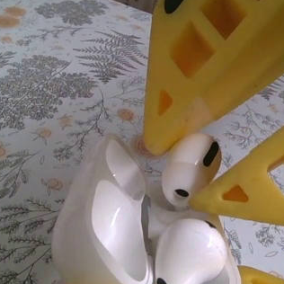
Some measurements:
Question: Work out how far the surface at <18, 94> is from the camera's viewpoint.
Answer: I'd say 40.2cm.

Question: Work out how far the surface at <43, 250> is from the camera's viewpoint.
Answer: I'd say 26.3cm.

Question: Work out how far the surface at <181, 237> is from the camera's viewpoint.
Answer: I'd say 7.1cm.

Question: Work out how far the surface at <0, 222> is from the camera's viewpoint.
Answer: I'd say 27.6cm.

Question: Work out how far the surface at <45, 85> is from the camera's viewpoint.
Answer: I'd say 42.3cm.

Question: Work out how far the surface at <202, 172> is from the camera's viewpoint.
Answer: I'd say 9.3cm.

